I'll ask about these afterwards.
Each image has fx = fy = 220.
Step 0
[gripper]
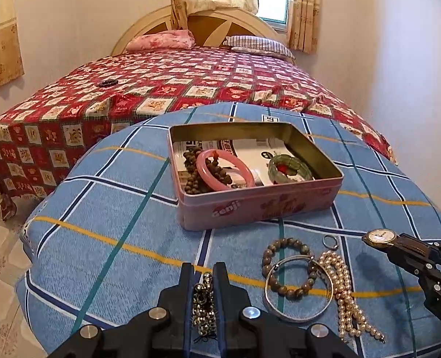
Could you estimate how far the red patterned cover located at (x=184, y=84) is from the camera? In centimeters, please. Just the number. 63.4
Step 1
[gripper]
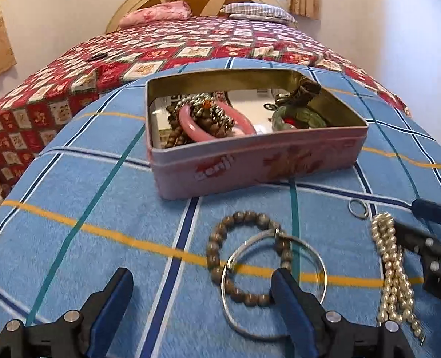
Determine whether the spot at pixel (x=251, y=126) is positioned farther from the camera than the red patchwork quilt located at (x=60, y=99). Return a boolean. false
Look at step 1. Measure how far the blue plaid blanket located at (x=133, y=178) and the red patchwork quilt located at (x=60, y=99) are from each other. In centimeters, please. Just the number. 50.5
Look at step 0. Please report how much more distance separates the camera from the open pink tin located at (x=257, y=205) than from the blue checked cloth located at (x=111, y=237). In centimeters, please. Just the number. 3.2
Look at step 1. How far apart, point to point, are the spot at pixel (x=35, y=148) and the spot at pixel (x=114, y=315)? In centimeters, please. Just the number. 81.1
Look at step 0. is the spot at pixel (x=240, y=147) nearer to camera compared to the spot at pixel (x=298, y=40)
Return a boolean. true
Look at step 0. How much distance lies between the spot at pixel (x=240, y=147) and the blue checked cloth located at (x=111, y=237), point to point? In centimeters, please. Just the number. 23.4
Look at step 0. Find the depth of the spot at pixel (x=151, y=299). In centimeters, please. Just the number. 15.1
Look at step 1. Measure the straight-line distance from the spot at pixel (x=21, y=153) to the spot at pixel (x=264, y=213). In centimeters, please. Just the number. 91.9
